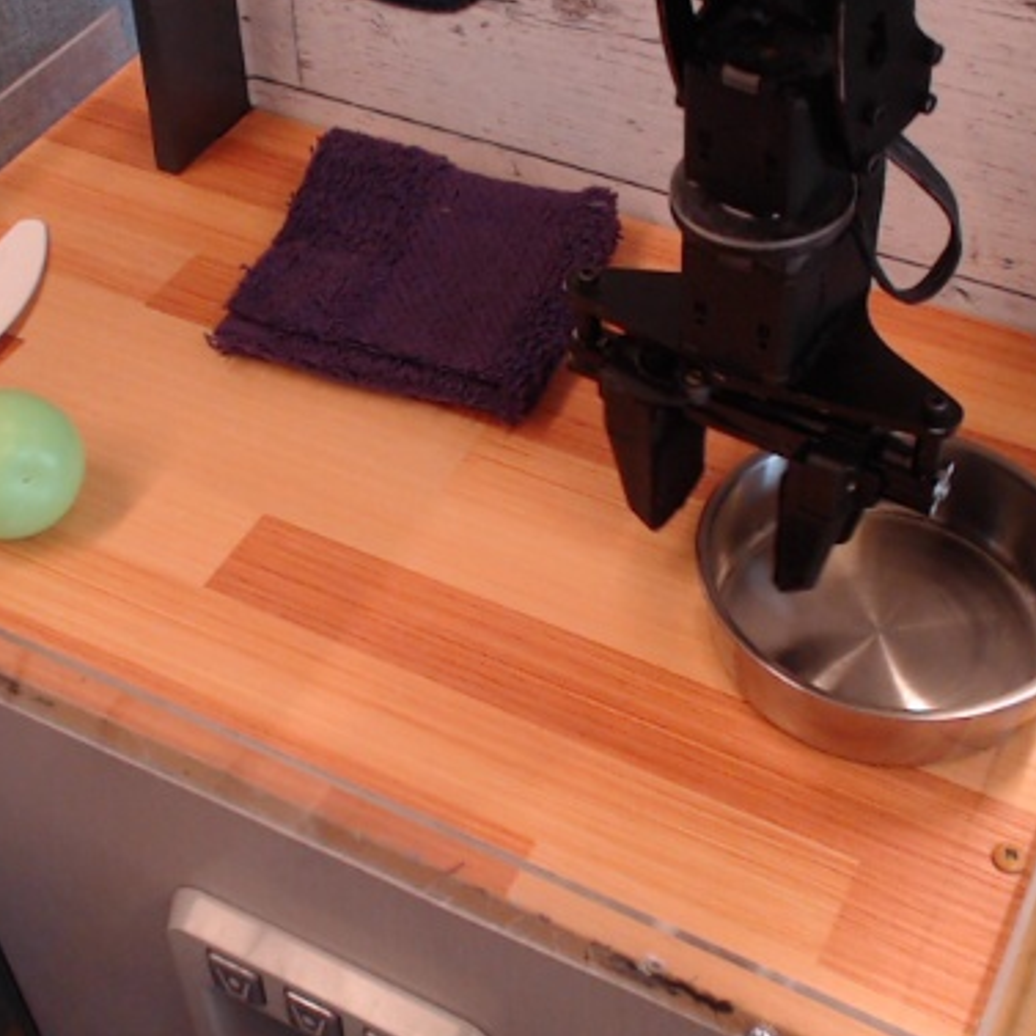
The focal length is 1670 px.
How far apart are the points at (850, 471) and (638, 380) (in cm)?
5.7
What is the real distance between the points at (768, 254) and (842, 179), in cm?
2.6
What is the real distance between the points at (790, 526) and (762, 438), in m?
0.022
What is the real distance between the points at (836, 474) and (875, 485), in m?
0.014
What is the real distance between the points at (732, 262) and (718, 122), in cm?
3.5
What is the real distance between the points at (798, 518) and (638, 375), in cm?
5.2
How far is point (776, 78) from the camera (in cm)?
32.9
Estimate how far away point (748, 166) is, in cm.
34.5
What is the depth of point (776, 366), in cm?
37.7
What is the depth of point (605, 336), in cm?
42.5
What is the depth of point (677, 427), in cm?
43.0
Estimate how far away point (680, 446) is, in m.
0.435
